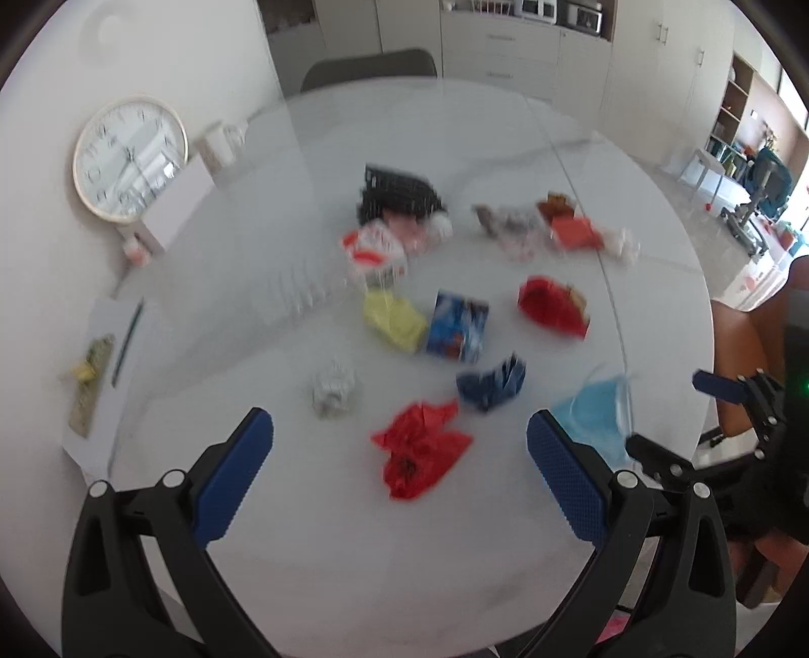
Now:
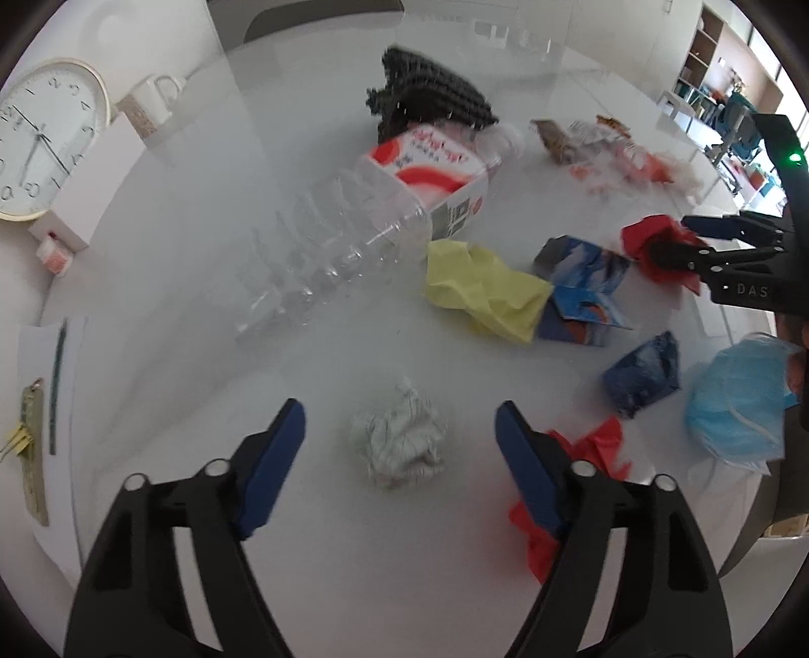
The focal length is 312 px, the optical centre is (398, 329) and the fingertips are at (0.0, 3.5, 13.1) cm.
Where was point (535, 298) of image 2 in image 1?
[414, 327]
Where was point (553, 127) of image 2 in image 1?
[486, 213]
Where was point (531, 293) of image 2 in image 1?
[412, 325]
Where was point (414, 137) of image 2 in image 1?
[369, 229]
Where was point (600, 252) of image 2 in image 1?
[463, 304]
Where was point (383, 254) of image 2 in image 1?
[342, 294]
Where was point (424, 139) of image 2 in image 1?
[373, 232]
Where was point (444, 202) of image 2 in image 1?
[373, 271]
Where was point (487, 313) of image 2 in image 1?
[388, 333]
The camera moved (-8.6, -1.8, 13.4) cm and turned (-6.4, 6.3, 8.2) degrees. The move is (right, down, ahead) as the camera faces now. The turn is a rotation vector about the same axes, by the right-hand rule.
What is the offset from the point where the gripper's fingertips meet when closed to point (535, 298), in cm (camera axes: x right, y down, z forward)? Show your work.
Same point in image 1: (414, 327)
Lens distortion: small
Corrected for the turn = (414, 327) rotated by (6.4, -6.3, -8.2) degrees = (377, 292)
Parallax in x = 377 - 535 = -158 px
Pixels from centre = 377 - 398 = -21 px
Depth = (focal length * move right - pixels from centre * move ahead) / parallax = (312 * (-8.6) - (-21) * 13.4) / (-158) = (-2683.2 - (-281.4)) / (-158) = -2401.8 / (-158) = 15.2 cm
Right of the camera ≈ 7.2 cm
Down from the camera ≈ -1.6 cm
Offset = (right, down, depth) - fingertips = (7.2, -1.6, 15.2) - (0.0, 3.5, 13.1) = (7.2, -5.1, 2.1) cm
Between the fingers? no
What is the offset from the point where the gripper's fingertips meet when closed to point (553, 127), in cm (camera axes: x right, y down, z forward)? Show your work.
Same point in image 1: (486, 213)
Lens distortion: too large to triangulate
Estimated depth ≈ 19.4 cm
Right of the camera ≈ 12.8 cm
Down from the camera ≈ -16.6 cm
Offset = (right, down, depth) - fingertips = (12.8, -16.6, 19.4) - (0.0, 3.5, 13.1) = (12.8, -20.1, 6.3) cm
Between the fingers? no
